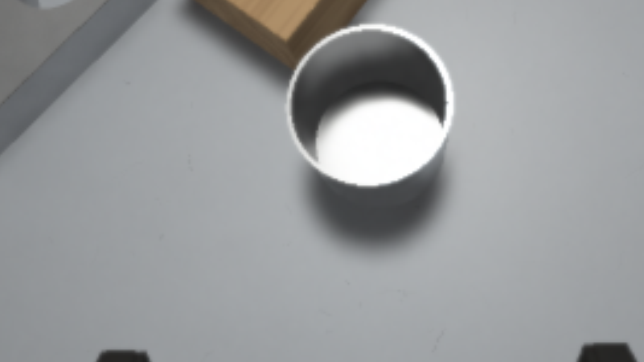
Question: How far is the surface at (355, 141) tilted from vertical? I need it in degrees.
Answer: roughly 90°

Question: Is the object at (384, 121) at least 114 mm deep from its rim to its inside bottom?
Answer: no

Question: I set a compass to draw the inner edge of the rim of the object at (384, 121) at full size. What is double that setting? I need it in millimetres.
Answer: roughly 58 mm

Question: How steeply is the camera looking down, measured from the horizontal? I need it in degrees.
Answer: roughly 75°

